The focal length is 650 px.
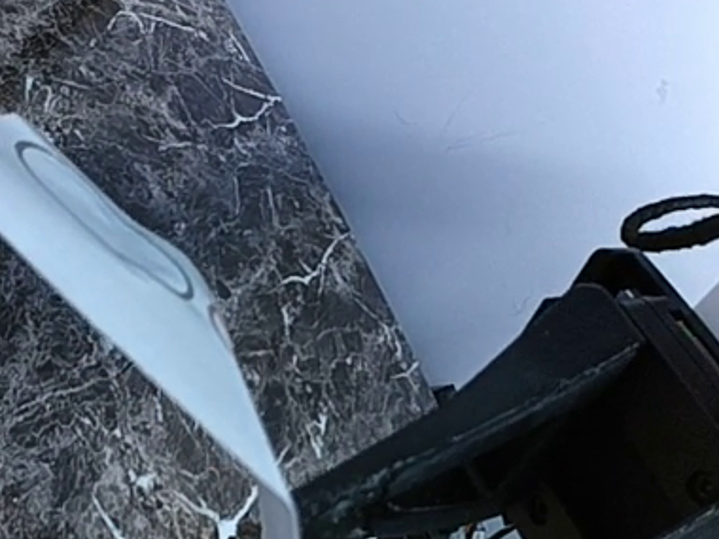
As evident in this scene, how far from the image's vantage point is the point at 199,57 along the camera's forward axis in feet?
1.950

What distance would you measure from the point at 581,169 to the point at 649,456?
627 millimetres

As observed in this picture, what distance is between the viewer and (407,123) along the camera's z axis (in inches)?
29.82

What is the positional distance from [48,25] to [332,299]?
354 millimetres

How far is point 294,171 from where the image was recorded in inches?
26.42

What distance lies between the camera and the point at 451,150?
2.452 ft

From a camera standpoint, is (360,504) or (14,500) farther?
(14,500)

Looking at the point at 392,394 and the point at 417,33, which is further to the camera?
the point at 417,33

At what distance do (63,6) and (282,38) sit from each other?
14.97 inches

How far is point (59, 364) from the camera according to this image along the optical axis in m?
0.308

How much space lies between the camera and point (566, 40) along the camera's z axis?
0.686 meters

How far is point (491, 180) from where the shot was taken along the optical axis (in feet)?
2.428

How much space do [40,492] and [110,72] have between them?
1.064 feet

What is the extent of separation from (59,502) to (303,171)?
1.587ft

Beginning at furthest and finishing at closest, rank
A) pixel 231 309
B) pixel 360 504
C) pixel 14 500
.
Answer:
pixel 231 309 > pixel 14 500 > pixel 360 504

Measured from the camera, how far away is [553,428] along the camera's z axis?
0.139m

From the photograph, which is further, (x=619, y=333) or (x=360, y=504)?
(x=619, y=333)

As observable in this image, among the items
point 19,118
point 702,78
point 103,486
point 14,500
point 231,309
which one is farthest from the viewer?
point 702,78

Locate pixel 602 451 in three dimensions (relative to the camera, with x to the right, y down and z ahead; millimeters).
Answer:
(58, 41, 141)

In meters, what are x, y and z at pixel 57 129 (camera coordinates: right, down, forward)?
(-0.191, -0.094, 0.380)

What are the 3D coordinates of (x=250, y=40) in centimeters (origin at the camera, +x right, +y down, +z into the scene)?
(-13.4, -29.7, 79.6)

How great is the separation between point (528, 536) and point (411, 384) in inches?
21.64

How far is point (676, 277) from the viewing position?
69.5 centimetres
